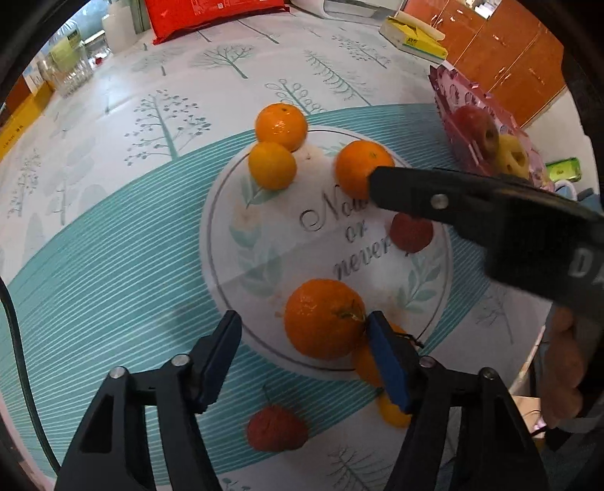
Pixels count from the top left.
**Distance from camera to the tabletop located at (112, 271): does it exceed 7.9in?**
No

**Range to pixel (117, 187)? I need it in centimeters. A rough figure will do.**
14cm

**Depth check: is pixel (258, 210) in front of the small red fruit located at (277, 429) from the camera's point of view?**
No

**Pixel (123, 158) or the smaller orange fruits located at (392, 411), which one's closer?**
The smaller orange fruits located at (392, 411)

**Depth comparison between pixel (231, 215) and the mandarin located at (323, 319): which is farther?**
Pixel (231, 215)

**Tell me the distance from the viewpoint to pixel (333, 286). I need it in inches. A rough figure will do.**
4in

